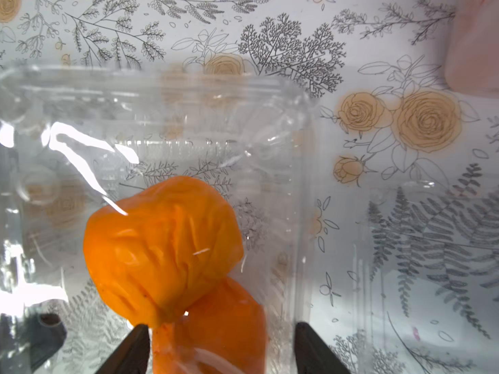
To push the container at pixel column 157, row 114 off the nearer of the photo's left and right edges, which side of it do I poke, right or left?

right

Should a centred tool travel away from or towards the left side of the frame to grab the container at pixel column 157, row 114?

towards

